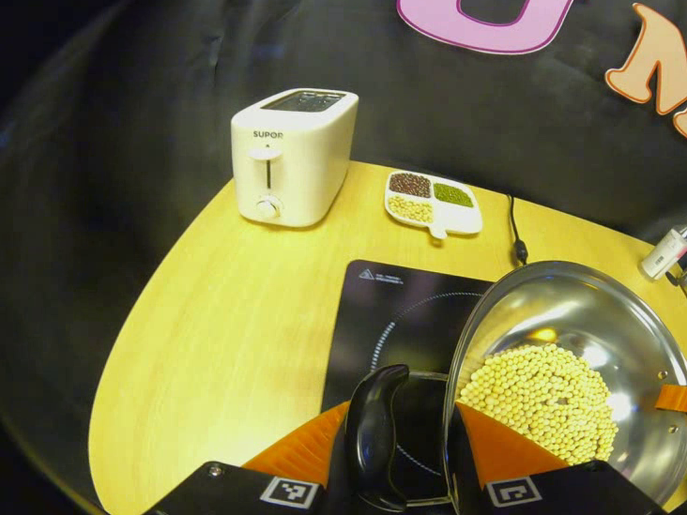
Guess how far the wooden table seen at (216, 325) is from the lens.
[1] 26.2 centimetres
[2] 12.9 centimetres

[1] 26.2 centimetres

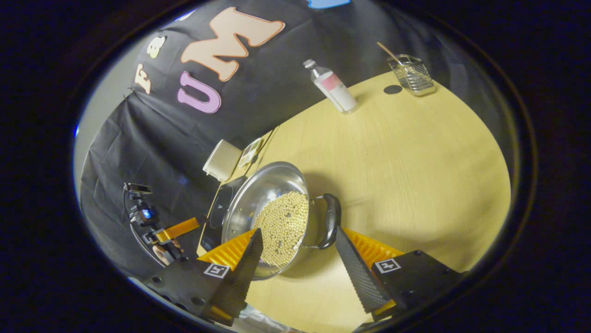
Guess how far the bottle seen at (332, 88) is from the lens.
[1] 29.4 centimetres
[2] 63.7 centimetres

[1] 29.4 centimetres

